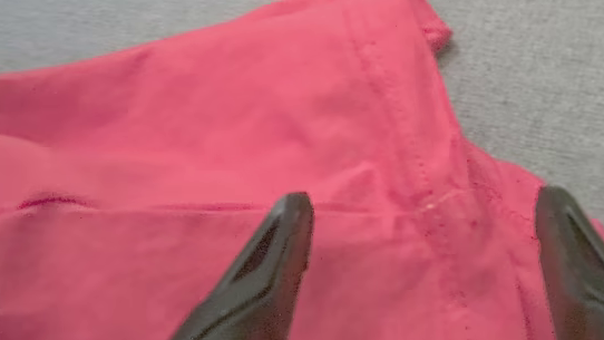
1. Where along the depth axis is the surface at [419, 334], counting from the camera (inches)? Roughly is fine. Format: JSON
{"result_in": 4}
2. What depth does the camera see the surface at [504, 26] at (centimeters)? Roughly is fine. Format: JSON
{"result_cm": 17}
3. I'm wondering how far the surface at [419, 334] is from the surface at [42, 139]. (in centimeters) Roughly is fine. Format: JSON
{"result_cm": 15}
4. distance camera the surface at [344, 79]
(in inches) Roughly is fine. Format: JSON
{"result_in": 5}
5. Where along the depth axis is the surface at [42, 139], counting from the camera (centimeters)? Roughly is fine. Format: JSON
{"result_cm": 20}
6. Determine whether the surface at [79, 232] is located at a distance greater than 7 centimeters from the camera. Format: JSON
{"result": true}
